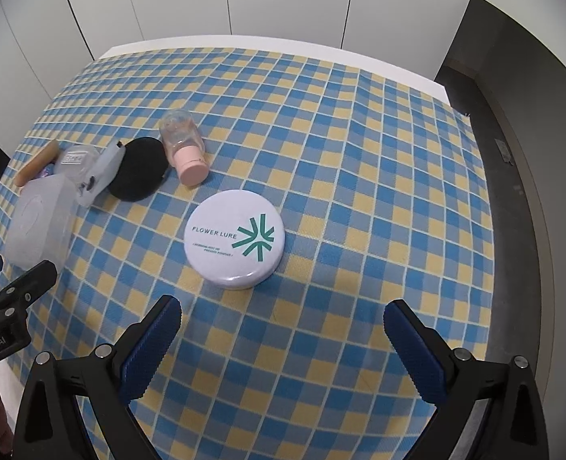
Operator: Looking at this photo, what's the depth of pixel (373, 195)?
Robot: 0.162 m
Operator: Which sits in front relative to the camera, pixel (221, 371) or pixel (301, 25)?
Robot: pixel (221, 371)
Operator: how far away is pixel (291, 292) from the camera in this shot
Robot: 0.137 m
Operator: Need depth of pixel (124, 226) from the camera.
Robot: 0.149 m
